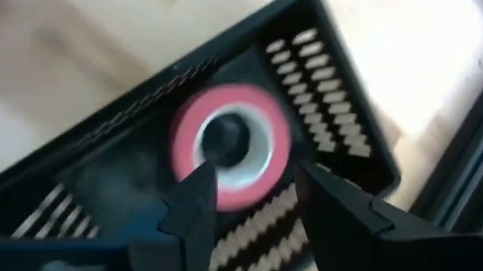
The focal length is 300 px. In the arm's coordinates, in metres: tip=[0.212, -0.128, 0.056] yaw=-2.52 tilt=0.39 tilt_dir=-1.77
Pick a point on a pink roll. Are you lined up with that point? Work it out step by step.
Pink roll: at (232, 145)
Spot straight below the gripper: (223, 149)
Offset right in the picture ≈ 0.006 m
Offset up in the picture ≈ 0.001 m
Picture right, in the arm's axes = (cos(yaw), sin(yaw)) = (cos(-2.52), sin(-2.52)) = (-0.813, -0.582)
Picture up, in the arm's axes = (-sin(yaw), cos(yaw)) = (0.582, -0.813)
Move = offset right × picture right + offset up × picture up = 0.006 × (-0.813, -0.582) + 0.001 × (0.582, -0.813) = (-0.004, -0.004) m
New position = tip + move = (0.212, -0.128) + (-0.004, -0.004) = (0.208, -0.132) m
Distance to move = √((-0.004)² + (-0.004)²) = 0.006 m
Lined up (within 0.02 m)? 0.006 < 0.02, so yes
